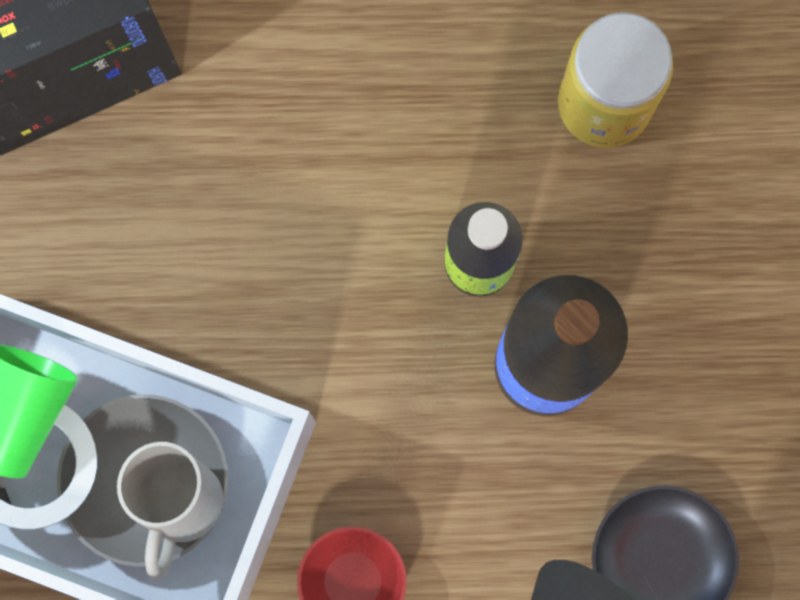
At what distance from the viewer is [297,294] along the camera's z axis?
5.389 ft

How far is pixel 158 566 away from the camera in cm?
151.4

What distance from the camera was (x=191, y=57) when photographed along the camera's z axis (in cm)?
167.1

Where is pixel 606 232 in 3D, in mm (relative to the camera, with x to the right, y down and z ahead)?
(179, -58, 1649)

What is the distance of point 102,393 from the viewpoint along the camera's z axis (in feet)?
5.343

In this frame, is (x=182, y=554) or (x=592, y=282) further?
(x=182, y=554)

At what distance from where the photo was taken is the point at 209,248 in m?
1.648

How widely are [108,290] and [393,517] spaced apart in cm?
31.3

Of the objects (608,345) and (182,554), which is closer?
(608,345)

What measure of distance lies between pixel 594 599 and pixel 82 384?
62.0 centimetres

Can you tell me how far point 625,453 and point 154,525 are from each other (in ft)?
1.338

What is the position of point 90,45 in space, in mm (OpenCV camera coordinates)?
(-241, -198, 1486)

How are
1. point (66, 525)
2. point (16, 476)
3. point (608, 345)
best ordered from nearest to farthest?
point (608, 345)
point (16, 476)
point (66, 525)

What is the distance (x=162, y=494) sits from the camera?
1.580 meters

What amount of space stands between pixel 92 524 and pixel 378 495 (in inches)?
9.49

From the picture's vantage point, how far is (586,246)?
164.7 centimetres

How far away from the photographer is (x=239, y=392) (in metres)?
1.511
